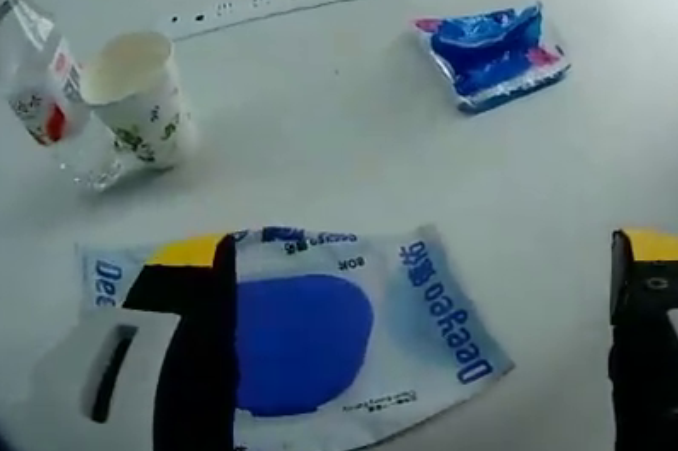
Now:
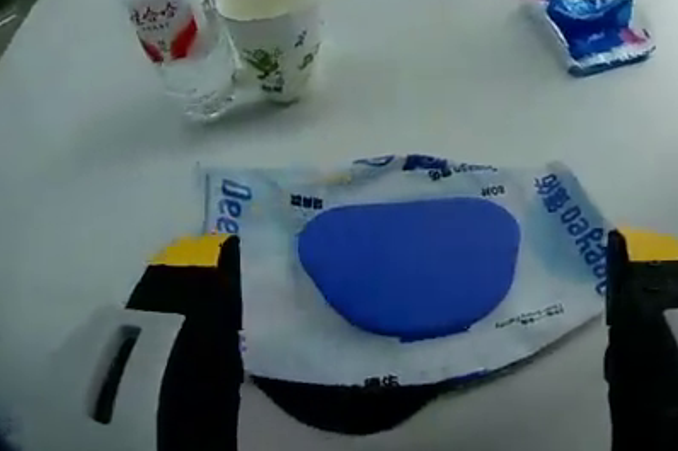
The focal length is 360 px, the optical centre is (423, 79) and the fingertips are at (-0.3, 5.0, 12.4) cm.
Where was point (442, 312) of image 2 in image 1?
[288, 393]
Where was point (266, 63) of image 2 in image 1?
[131, 138]
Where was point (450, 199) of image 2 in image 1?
[301, 277]
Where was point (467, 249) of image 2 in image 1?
[316, 330]
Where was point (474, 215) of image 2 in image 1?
[324, 294]
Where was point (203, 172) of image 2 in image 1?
[81, 254]
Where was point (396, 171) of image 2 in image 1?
[252, 245]
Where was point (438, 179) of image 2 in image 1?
[293, 253]
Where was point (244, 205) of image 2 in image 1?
[116, 284]
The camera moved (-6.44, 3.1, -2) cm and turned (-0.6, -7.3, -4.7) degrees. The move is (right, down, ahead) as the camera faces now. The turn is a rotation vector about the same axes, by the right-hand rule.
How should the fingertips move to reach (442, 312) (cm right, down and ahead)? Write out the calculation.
In image 1: (288, 393)
Lens distortion: too large to triangulate
Estimated depth ≈ 13.2 cm
Right of the camera ≈ 0.8 cm
Down from the camera ≈ 10.1 cm
From the fingertips = (right, down, depth) − fingertips = (0.8, 10.1, 13.2) − (-0.3, 5.0, 12.4) = (1.1, 5.1, 0.8) cm
Is that point where the fingertips would close? no
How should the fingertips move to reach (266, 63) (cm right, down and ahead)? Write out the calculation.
In image 1: (131, 138)
Lens distortion: too large to triangulate
Estimated depth ≈ 21.3 cm
Right of the camera ≈ -10.0 cm
Down from the camera ≈ -1.0 cm
From the fingertips = (right, down, depth) − fingertips = (-10.0, -1.0, 21.3) − (-0.3, 5.0, 12.4) = (-9.7, -6.0, 8.9) cm
Is that point where the fingertips would close? no
